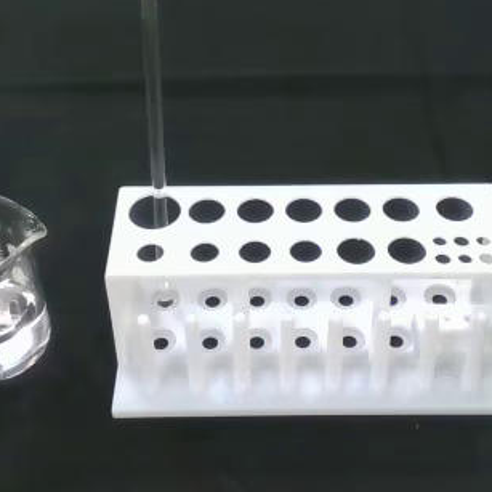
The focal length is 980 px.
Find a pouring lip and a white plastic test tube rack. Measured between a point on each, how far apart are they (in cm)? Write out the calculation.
Pouring lip: at (39, 233), depth: about 55.3 cm
White plastic test tube rack: at (282, 298), depth: about 55.1 cm
Offset in the image plane: about 14.2 cm
Depth offset = 55.3 - 55.1 = 0.2 cm
Total distance = sqrt(offset in the image plane^2 + depth offset^2) = sqrt(14.2^2 + 0.2^2) = 14.2 cm
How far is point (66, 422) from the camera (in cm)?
57.0
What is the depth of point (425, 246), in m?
0.552
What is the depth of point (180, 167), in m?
0.731
